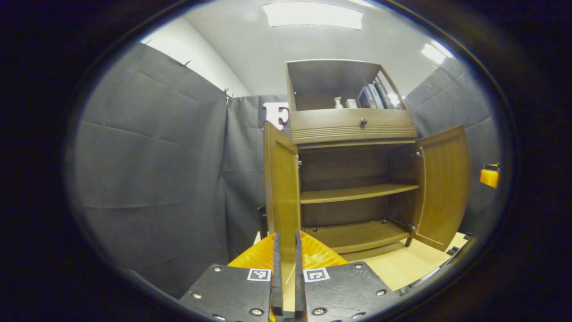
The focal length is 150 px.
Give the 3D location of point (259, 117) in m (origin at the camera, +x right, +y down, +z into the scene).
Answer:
(-0.249, -0.512, 1.314)

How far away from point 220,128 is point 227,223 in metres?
0.95

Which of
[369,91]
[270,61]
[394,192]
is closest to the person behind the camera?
[394,192]

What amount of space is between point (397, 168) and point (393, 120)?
36.9cm

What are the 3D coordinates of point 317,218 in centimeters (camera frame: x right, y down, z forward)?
(21.6, 42.2, 87.9)

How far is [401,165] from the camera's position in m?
0.64

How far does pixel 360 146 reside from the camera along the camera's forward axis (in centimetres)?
58.6

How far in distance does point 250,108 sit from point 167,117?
86.9cm

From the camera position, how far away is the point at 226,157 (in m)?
1.16

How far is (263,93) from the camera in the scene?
7.987ft

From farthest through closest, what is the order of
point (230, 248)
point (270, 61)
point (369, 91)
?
point (270, 61) > point (230, 248) > point (369, 91)

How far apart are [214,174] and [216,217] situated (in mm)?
369

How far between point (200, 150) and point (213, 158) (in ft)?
0.50

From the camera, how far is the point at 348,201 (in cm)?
85.8

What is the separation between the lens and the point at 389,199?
78.0 centimetres

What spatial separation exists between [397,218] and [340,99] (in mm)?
1003

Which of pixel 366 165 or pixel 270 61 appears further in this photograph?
pixel 270 61

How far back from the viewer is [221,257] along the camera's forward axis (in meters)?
0.79

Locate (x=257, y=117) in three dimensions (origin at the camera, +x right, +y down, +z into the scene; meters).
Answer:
(-0.270, -0.511, 1.309)

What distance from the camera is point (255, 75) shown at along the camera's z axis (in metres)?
1.98

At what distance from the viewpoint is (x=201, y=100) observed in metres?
0.92

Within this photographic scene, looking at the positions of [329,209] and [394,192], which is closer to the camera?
[394,192]

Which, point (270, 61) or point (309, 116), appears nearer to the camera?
point (309, 116)
